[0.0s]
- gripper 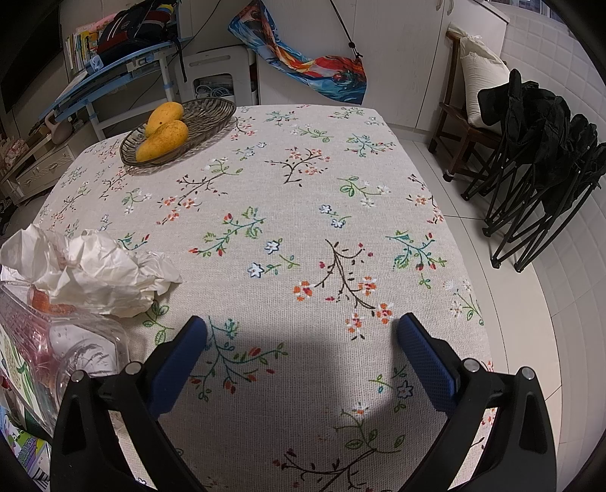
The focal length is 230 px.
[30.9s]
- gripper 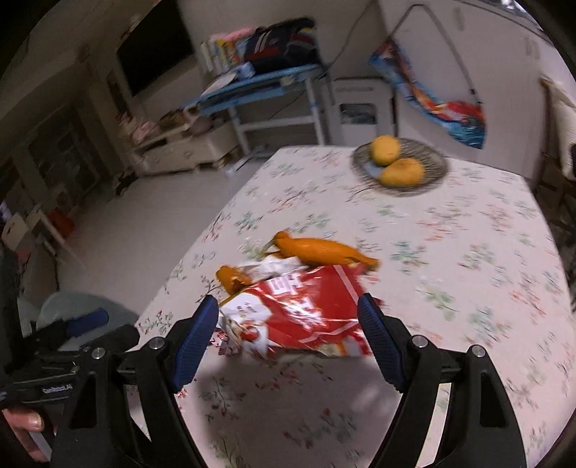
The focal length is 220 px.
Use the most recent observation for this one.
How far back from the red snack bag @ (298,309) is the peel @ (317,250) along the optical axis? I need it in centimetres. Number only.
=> 3.4
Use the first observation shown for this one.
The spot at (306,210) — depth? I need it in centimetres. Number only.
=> 15.4
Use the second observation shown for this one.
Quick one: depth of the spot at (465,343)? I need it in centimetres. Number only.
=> 12.0
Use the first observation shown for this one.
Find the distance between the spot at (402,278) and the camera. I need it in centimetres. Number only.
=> 12.4
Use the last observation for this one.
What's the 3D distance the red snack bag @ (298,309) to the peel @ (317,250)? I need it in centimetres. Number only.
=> 5.6
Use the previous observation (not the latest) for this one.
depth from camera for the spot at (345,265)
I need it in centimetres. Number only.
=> 13.0
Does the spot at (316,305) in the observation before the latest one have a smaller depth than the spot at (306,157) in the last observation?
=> Yes.
